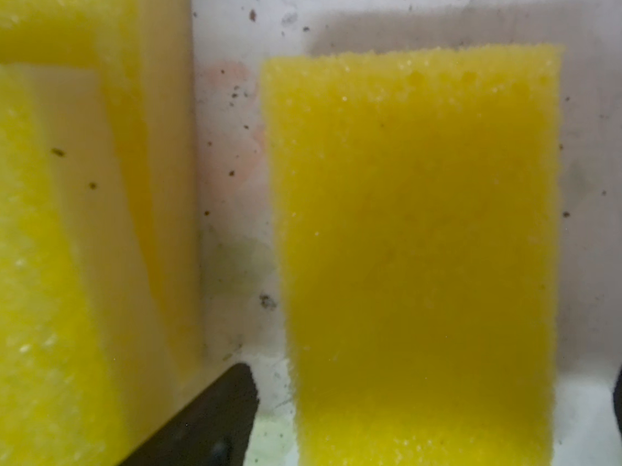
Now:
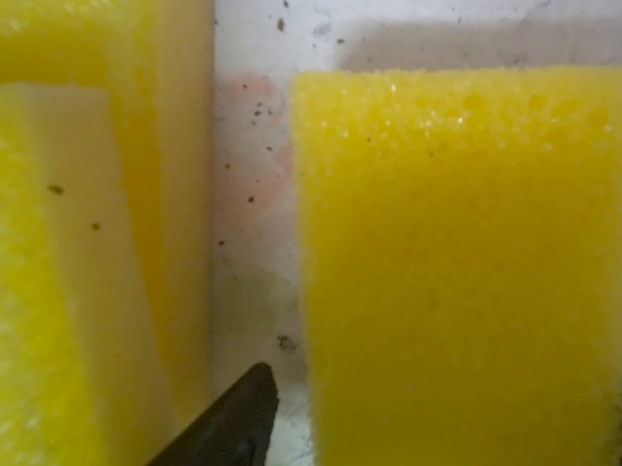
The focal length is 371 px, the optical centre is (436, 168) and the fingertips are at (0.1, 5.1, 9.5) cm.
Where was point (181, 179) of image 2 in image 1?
[167, 153]
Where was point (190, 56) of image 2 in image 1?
[169, 43]
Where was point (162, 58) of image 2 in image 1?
[144, 44]
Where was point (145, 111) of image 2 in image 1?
[131, 91]
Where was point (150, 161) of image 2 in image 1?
[138, 134]
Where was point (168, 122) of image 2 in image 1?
[152, 101]
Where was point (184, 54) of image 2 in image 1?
[164, 40]
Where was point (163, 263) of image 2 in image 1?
[153, 224]
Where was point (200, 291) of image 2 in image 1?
[188, 254]
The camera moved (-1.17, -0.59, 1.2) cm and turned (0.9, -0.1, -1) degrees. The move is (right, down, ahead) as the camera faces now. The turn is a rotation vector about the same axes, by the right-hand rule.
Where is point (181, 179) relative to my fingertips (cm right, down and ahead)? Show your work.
In image 1: (167, 153)
Lens distortion: small
With the camera's turn undone = (167, 153) rotated by (-0.9, 0.1, 1) degrees = (168, 154)
Parallax in y = 154 - 179 = -25 px
Pixels from centre = 154 - 168 = -14 px
Depth = (focal length × move down - pixels from centre × move ahead) / parallax = (371 × (-0.59) - (-14) × 1.2) / (-25) = (-218.89 - (-16.8)) / (-25) = -202.09 / (-25) = 8.1 cm
Right of the camera = (x - centre x) × depth / focal length = (181 - 436) × 8.1 / 371 = -5.6 cm
Down from the camera = (y - centre y) × depth / focal length = (179 - 168) × 8.1 / 371 = 0.2 cm
From the fingertips = (right, down, depth) - fingertips = (-5.6, 0.2, 8.1) - (0.1, 5.1, 9.5) = (-5.7, -4.9, -1.4) cm
Between the fingers? no
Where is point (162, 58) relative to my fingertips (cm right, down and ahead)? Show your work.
In image 1: (144, 44)
Lens distortion: small
With the camera's turn undone = (144, 44) rotated by (-0.9, 0.1, 1) degrees = (149, 46)
Parallax in x = 149 - 162 = -13 px
Pixels from centre = 149 - 436 = -287 px
Depth = (focal length × move right - pixels from centre × move ahead) / parallax = (371 × (-1.17) - (-287) × 1.2) / (-13) = (-434.07 - (-344.4)) / (-13) = -89.67 / (-13) = 6.9 cm
Right of the camera ≈ -5.1 cm
Down from the camera ≈ -1.9 cm
From the fingertips = (right, down, depth) - fingertips = (-5.1, -1.9, 6.9) - (0.1, 5.1, 9.5) = (-5.2, -7.0, -2.6) cm
Between the fingers? no
